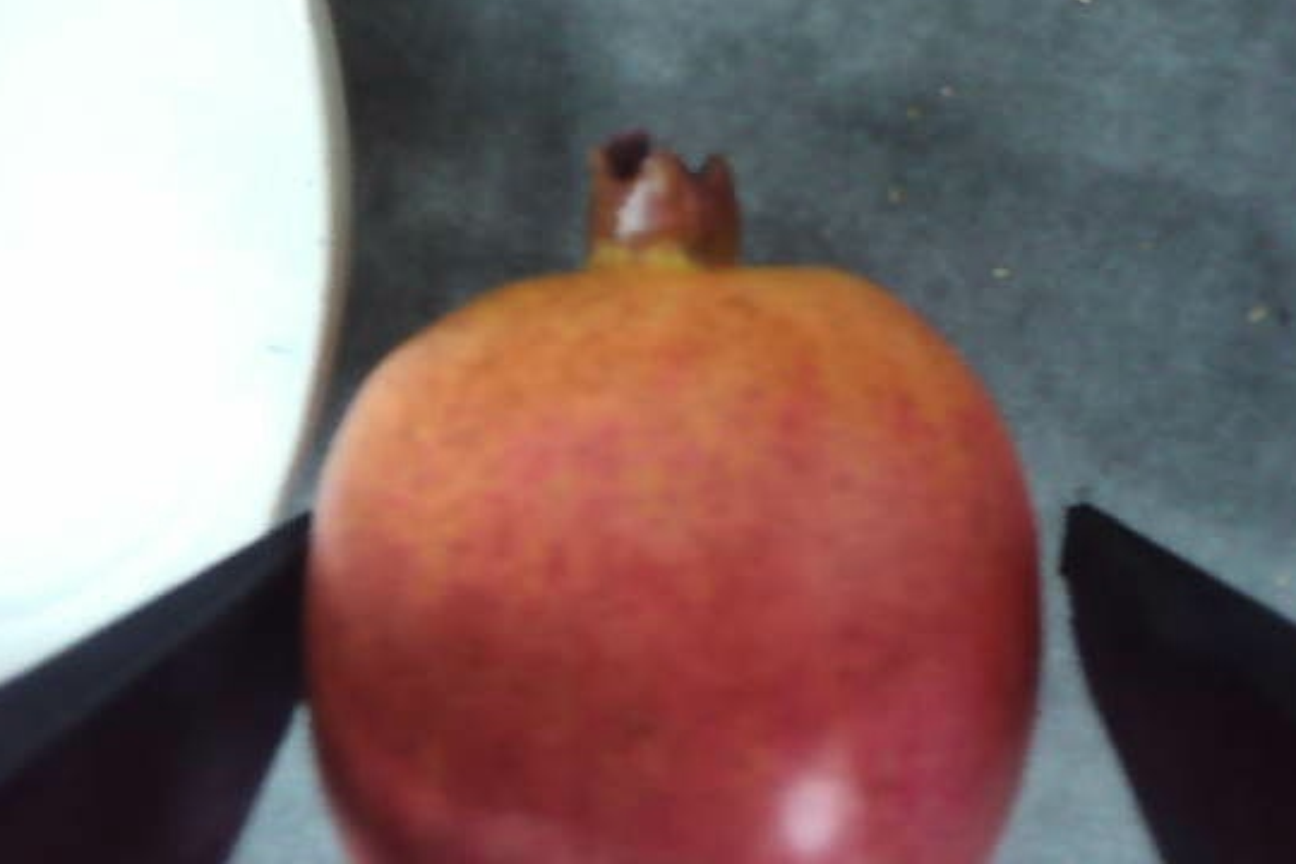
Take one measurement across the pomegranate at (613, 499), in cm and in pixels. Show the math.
Actual span ≈ 6.4 cm
Opposite edges: (318, 499), (1028, 499)
Span in pixels = 1028 − 318 = 710 px
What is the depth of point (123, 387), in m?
0.164
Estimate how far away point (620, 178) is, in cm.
10.9
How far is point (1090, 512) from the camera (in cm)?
12.4
